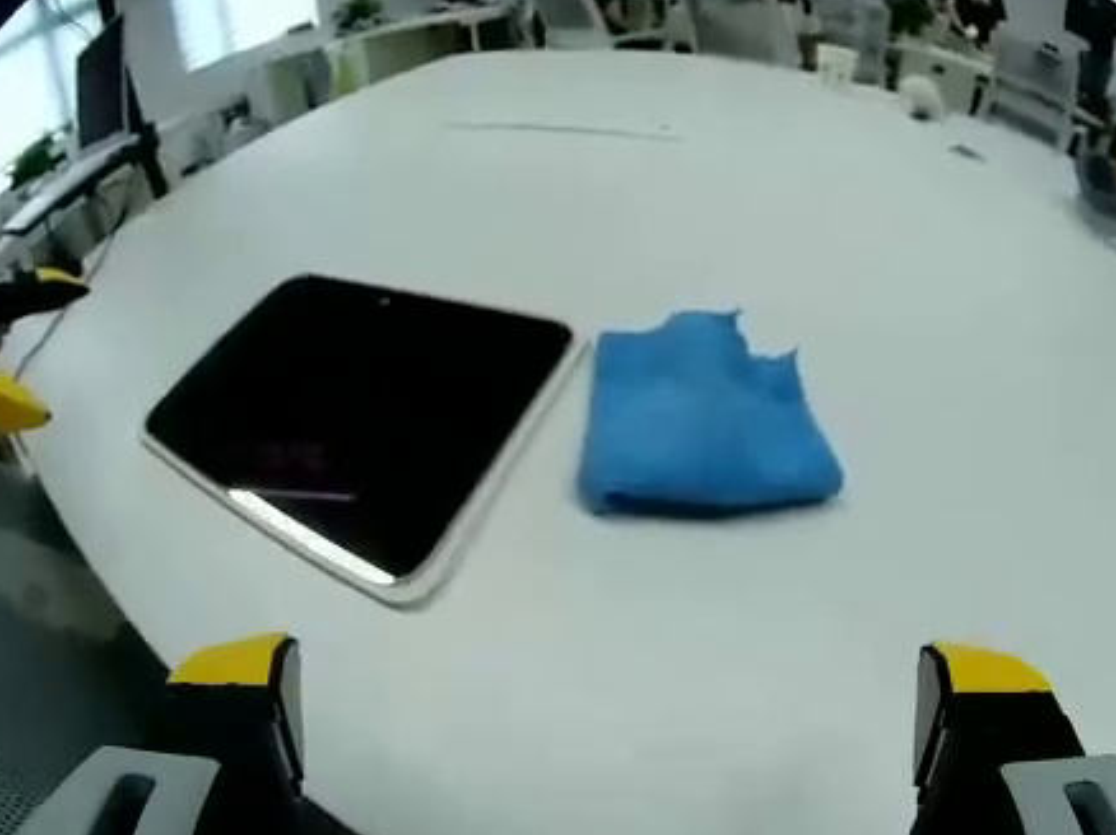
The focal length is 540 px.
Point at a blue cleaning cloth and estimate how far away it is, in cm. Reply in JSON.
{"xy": [701, 428], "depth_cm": 20.0}
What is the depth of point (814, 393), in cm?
24.4
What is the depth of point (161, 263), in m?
0.41
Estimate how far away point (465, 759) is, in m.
0.14
